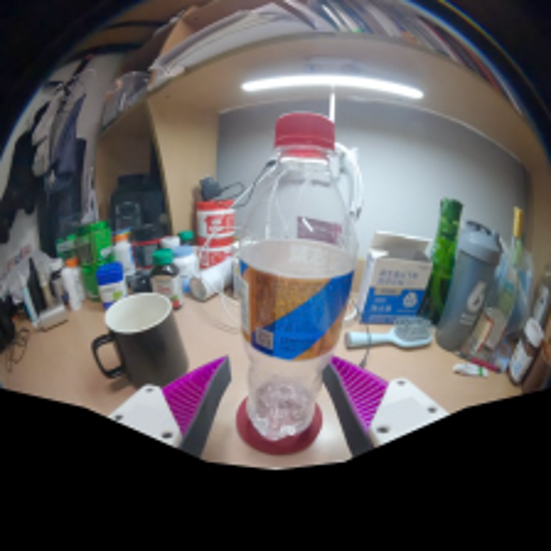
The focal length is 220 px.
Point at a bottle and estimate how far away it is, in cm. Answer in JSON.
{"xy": [296, 237], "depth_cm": 8.6}
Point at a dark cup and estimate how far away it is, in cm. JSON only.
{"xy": [143, 330], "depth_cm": 18.0}
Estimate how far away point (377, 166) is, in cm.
48.3
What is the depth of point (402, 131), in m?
0.409
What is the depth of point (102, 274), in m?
0.312
